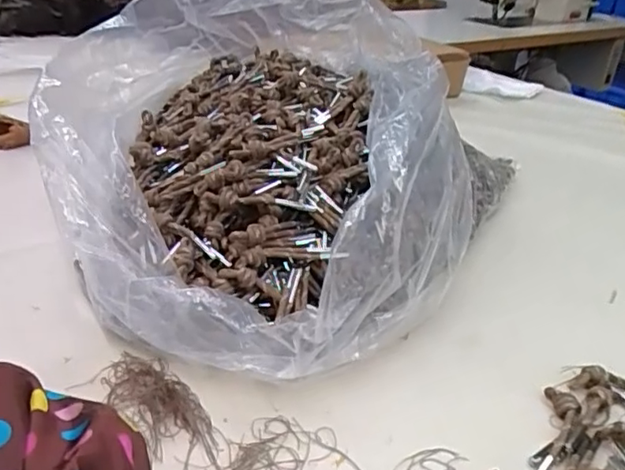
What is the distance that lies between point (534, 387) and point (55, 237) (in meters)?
0.445

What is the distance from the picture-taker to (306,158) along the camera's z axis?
1.649 feet

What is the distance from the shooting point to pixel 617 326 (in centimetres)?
52.4

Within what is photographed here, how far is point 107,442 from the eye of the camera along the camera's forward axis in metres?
0.250

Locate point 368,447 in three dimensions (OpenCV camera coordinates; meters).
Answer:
(0.036, 0.140, 0.379)

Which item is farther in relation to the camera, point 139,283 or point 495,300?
point 495,300

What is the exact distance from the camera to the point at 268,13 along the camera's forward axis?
69.3 centimetres

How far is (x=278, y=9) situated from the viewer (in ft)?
2.267

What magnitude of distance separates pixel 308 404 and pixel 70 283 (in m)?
0.234

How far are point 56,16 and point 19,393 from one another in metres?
1.436

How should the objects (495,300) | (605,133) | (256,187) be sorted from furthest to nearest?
1. (605,133)
2. (495,300)
3. (256,187)

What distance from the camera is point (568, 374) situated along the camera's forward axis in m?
0.453

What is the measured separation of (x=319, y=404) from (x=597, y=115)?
35.74 inches

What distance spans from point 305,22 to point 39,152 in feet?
1.254

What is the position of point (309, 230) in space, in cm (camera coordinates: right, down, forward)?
(-0.3, -0.4, 48.3)

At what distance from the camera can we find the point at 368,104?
0.570m

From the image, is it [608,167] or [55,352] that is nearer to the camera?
[55,352]

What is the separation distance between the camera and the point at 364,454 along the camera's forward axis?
0.372 meters

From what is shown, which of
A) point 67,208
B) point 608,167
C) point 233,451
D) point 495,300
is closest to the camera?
point 233,451

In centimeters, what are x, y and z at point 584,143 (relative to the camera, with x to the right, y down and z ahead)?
(43.1, -14.7, 95.1)

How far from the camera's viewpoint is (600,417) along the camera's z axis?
1.373 feet

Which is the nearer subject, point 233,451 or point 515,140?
point 233,451

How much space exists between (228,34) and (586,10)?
1877 mm
